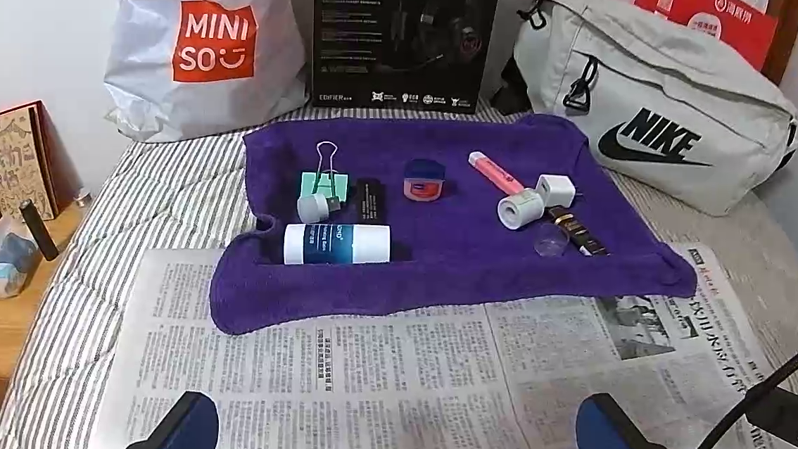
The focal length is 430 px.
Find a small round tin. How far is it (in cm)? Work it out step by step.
Location: (424, 179)
Edge pixels: (424, 159), (424, 202)
Apparent size = 202 - 159 = 43 px
Actual size ≈ 3.8 cm
Distance = focal length · actual size / apparent size = 430 · 3.8 / 43 = 38.0 cm
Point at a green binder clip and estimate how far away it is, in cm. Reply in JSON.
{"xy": [326, 177], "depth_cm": 37.1}
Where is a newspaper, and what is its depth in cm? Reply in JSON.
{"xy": [375, 417], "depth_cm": 25.0}
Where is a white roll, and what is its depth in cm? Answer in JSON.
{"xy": [520, 210], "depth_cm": 35.4}
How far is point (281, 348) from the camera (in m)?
0.28
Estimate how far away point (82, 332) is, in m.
0.27
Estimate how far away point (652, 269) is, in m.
0.32
